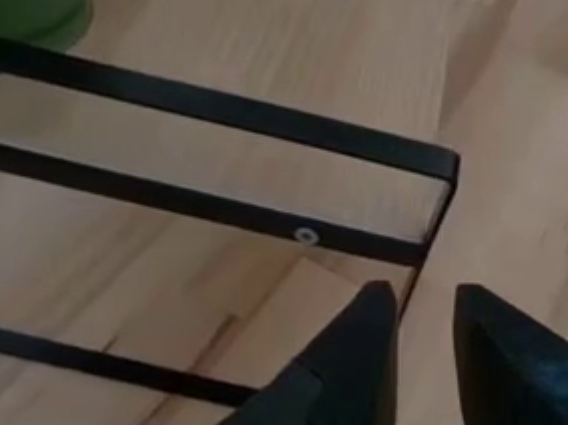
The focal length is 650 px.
**The spot at (275, 73) or the spot at (508, 205): which one is nearer the camera?**
That would be the spot at (275, 73).

**how far away is the spot at (508, 283) from the camera in this shot**
About 36.3 cm.

**checking depth order, the spot at (476, 341) or the spot at (53, 335) nearer the camera?**
Closer: the spot at (476, 341)

**distance from camera to the spot at (13, 421)?**
The camera is 30.4 cm from the spot at (13, 421).

**Estimate how far the spot at (13, 421) lies from the spot at (284, 323) in the physical scene.**
The distance is about 12.9 cm.

